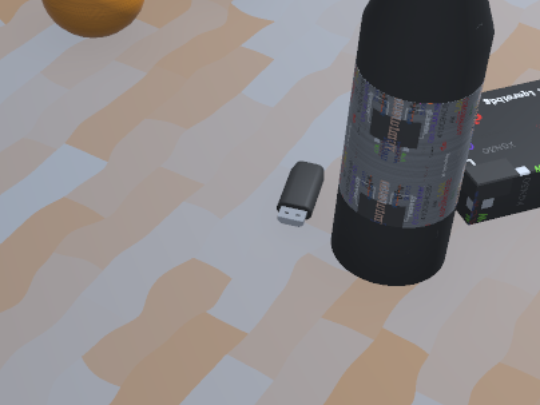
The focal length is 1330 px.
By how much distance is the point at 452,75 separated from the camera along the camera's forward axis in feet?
1.97

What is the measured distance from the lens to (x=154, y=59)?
32.24 inches

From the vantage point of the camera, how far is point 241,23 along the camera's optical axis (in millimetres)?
856

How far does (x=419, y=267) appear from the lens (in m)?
0.68

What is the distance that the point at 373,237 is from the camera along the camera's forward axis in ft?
2.18

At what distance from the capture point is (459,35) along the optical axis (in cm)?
59.1

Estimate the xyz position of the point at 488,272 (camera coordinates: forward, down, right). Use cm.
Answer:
(69.6, 3.6, 11.2)

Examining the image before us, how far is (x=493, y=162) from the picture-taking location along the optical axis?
71.8 cm

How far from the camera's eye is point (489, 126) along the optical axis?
0.74 meters

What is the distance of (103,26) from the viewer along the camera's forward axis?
805 mm
